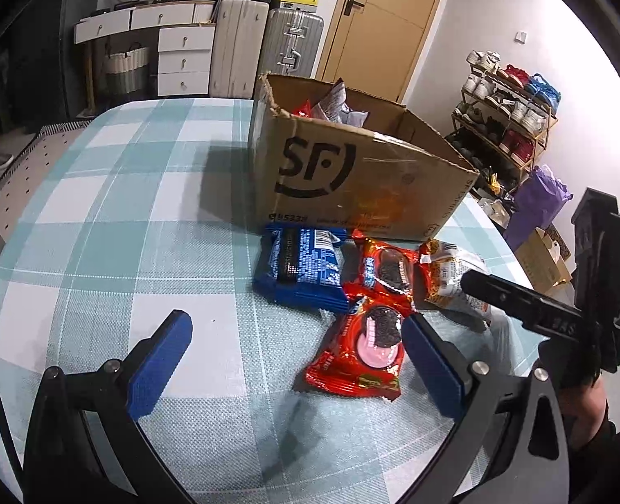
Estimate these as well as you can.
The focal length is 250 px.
Give the pixel coordinates of the teal-and-white checked tablecloth.

111,213

Point to a brown cardboard box, then give the depth in mm.

357,176, 180 mm

depth from camera for the spot at 223,273
[mm] Reply in plain English.

The spot at 223,273 sits 183 mm from the camera.

Can you measure the spot at 348,134 to the spot at 206,233? [mm] Reply in plain English.

A string stretched from the spot at 348,134 to the spot at 206,233 would measure 138 mm.

